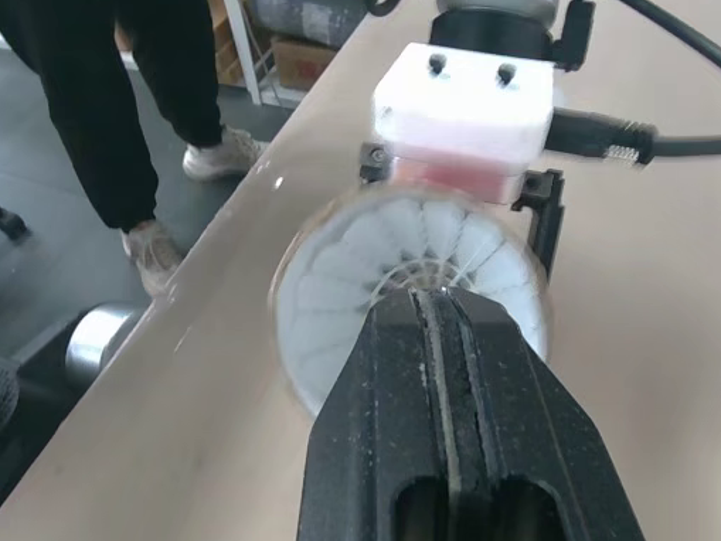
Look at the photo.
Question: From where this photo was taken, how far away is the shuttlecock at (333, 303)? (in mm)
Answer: 138 millimetres

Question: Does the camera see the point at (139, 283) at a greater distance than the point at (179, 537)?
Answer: Yes

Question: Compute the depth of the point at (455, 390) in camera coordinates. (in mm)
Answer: 65 millimetres

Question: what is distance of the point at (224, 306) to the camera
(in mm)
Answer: 294 millimetres

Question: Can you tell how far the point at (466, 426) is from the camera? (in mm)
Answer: 61 millimetres

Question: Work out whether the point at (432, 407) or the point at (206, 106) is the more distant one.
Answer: The point at (206, 106)

